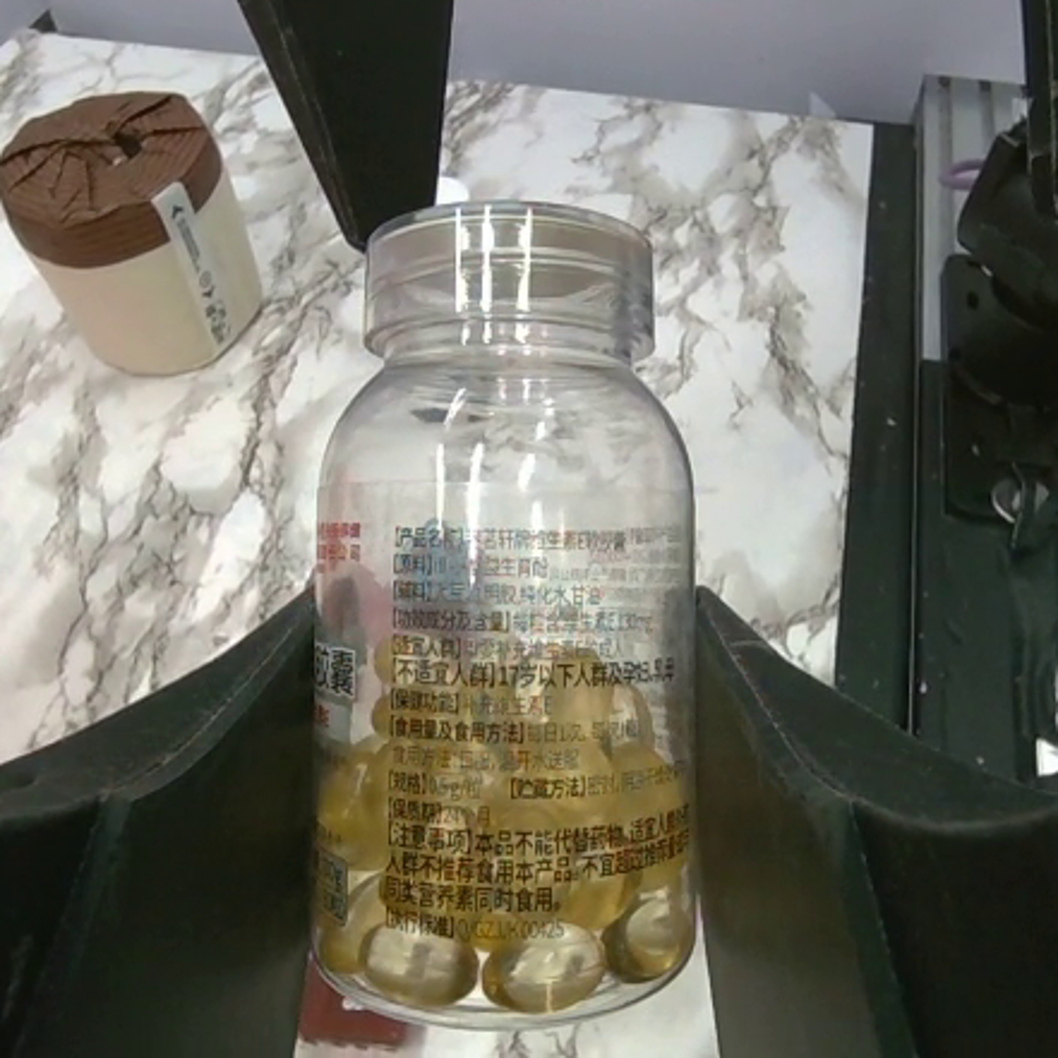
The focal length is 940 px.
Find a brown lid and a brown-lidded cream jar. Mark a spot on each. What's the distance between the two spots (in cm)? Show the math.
Brown lid: pixel (80, 171), depth ~ 46.1 cm
Brown-lidded cream jar: pixel (118, 200), depth ~ 45.1 cm
Offset in the image plane ~ 2.9 cm
Depth offset = 46.1 - 45.1 = 1.0 cm
Total distance = sqrt(offset in the image plane**2 + depth offset**2) = sqrt(2.9**2 + 1.0**2) = 3.1 cm
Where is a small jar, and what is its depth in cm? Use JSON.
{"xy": [507, 855], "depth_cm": 10.3}
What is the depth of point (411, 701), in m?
0.10
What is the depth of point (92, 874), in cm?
6.6
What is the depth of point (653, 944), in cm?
11.1
